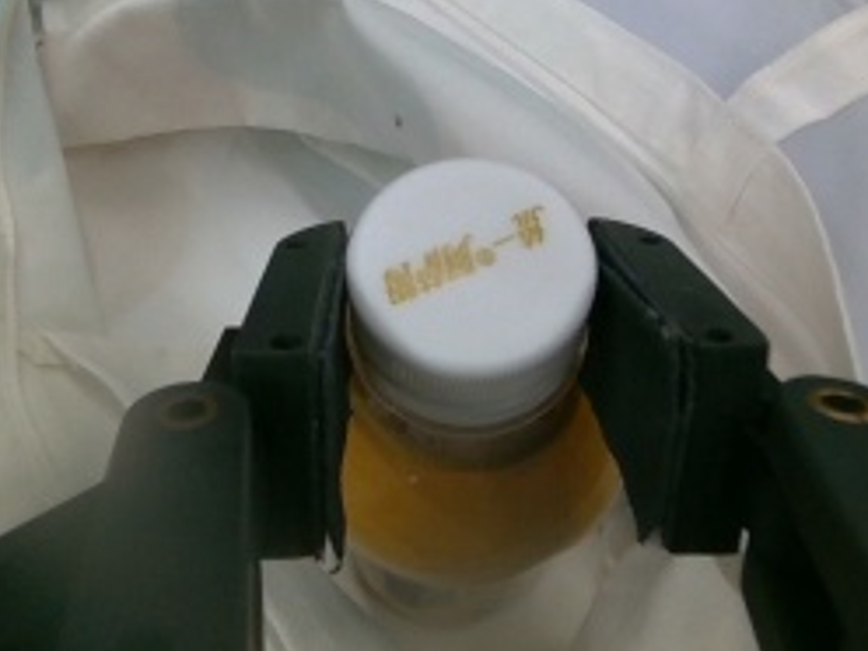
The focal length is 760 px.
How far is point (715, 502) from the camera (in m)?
0.08
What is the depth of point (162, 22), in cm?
23.6
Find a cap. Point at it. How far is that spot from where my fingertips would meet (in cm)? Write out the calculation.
Where the fingertips would meet: pixel (458, 281), depth ≈ 11.2 cm
Cap: pixel (467, 246), depth ≈ 9.4 cm
Forward = object depth − fingertip depth = 9.4 − 11.2 = -1.8 cm
Right of the fingertips ≈ 0.0 cm
Down from the fingertips ≈ -0.5 cm
Total distance = √(forward² + right² + down²) = √((-1.8)² + 0.0² + (-0.5)²) = 1.9 cm
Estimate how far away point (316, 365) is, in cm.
7.6
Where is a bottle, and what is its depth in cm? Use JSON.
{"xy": [477, 467], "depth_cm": 10.2}
